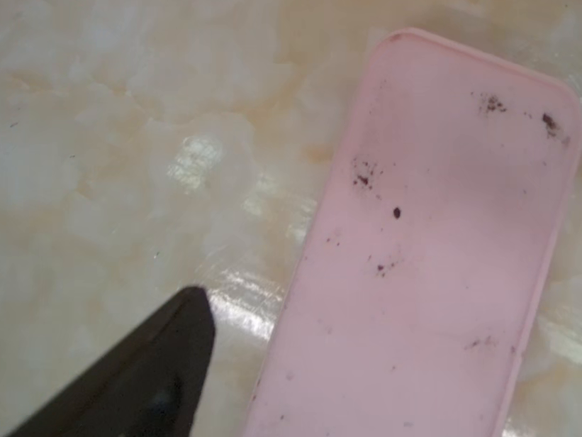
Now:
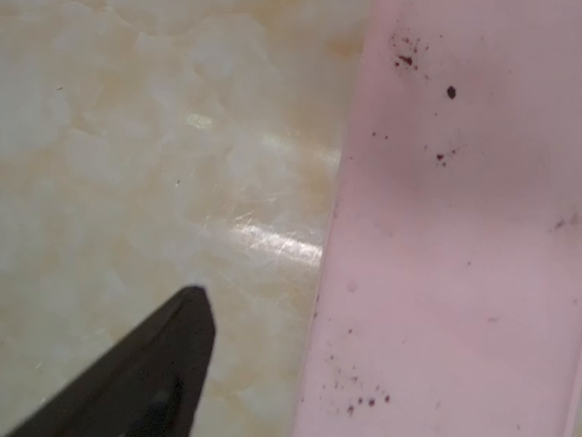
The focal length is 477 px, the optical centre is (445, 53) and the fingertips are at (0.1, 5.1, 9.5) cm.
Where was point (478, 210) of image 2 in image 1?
[406, 320]
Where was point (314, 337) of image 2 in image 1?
[250, 419]
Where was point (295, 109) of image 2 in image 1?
[268, 203]
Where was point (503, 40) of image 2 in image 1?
[445, 174]
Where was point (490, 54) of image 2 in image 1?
[433, 184]
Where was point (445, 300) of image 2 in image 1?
[368, 400]
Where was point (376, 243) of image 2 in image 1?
[316, 338]
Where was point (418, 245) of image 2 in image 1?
[352, 345]
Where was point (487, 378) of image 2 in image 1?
out of view
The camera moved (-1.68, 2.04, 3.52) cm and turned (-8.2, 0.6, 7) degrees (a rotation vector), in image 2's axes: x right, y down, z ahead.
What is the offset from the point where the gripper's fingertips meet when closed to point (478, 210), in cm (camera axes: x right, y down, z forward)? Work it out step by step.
In image 1: (406, 320)
Lens distortion: small
Corrected for the turn = (406, 320) rotated by (8.2, -0.6, -7) degrees = (430, 240)
Disparity in x = 430 − 478 = -48 px
Pixels from centre = 430 − 445 = -15 px
Depth = (focal length × move right − pixels from centre × move ahead) ÷ disparity = (477 × (-1.68) − (-15) × 3.52) ÷ (-48) = (-801.36 − (-52.8)) ÷ (-48) = -748.56 ÷ (-48) = 15.6 cm
Right of the camera ≈ 1.1 cm
Down from the camera ≈ 4.8 cm
From the fingertips = (right, down, depth) − fingertips = (1.1, 4.8, 15.6) − (0.1, 5.1, 9.5) = (1.0, -0.3, 6.1) cm
Is that point where the fingertips would close? no
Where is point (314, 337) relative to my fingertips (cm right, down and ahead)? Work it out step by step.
In image 1: (250, 419)
Lens distortion: small, but non-square pixels can throw off triangulation
Depth ≈ 15.9 cm
Right of the camera ≈ -4.4 cm
Down from the camera ≈ 8.8 cm
From the fingertips = (right, down, depth) − fingertips = (-4.4, 8.8, 15.9) − (0.1, 5.1, 9.5) = (-4.5, 3.7, 6.4) cm
Is that point where the fingertips would close? no
